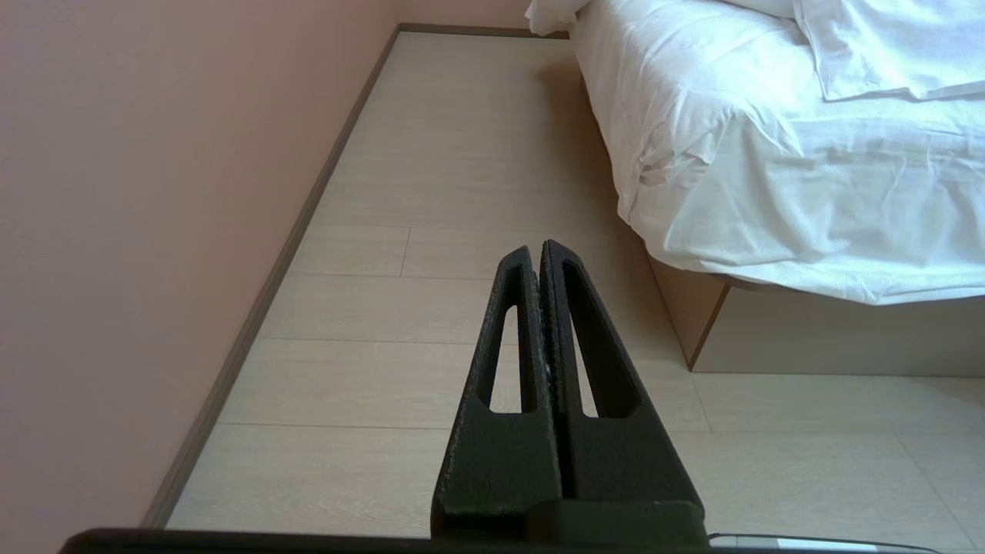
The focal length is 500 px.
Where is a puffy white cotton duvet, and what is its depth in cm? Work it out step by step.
Pixel: (795, 191)
Edges: (756, 280), (802, 34)
Size in the image = sqrt((802 - 756)^2 + (280 - 34)^2) = 250 px
Physical size: about 35.7 cm
Distance from the camera = focal length * physical size / size in the image = 500 * 35.7 / 250 = 71.4 cm
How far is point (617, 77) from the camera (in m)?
0.91
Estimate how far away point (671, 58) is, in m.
0.72
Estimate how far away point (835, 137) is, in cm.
62.8
